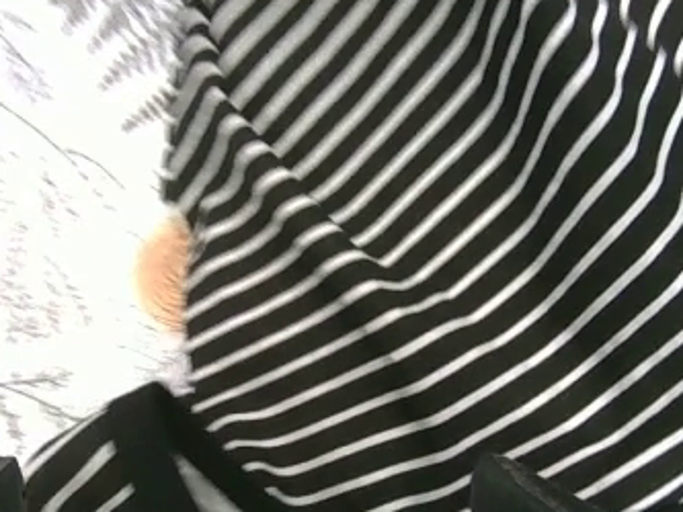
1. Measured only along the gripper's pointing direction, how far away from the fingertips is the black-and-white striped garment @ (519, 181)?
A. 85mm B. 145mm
A. 85mm
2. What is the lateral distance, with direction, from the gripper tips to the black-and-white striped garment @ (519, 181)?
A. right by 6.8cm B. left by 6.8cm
A. right by 6.8cm
